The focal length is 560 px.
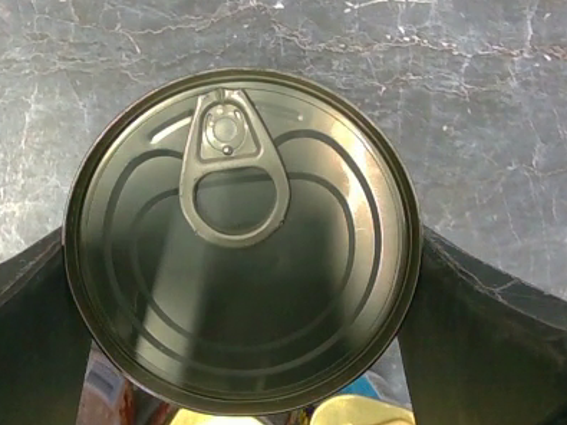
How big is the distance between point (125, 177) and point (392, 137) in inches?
7.76

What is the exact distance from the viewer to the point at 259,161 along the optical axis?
116 millimetres

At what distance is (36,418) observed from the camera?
98mm

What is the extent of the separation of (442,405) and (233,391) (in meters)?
0.043

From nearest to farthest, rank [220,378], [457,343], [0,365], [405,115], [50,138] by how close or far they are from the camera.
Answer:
[0,365]
[457,343]
[220,378]
[50,138]
[405,115]

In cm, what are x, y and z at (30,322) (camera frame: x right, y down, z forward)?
(-4.3, 1.9, 9.4)

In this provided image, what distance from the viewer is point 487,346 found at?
0.299ft

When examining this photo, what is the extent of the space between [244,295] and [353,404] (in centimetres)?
15.0

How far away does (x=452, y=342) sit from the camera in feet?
0.346

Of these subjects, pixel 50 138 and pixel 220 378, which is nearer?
pixel 220 378

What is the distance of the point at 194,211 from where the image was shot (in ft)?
0.385

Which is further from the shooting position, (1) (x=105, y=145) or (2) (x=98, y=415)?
(2) (x=98, y=415)

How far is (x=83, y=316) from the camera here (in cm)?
11.8

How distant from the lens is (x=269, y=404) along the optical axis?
126 mm

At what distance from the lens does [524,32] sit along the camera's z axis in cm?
29.2

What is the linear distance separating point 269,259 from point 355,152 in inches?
1.14

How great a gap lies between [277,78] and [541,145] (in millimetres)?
232

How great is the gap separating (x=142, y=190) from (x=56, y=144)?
17.4 centimetres

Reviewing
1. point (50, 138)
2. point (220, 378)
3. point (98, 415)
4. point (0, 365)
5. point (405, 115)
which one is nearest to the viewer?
point (0, 365)

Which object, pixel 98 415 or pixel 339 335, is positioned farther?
pixel 98 415

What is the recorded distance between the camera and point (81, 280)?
116 mm

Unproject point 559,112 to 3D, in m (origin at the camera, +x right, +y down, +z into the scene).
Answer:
(0.145, -0.053, 0.300)

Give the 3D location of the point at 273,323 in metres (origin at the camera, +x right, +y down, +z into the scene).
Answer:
(-0.002, 0.024, 0.123)
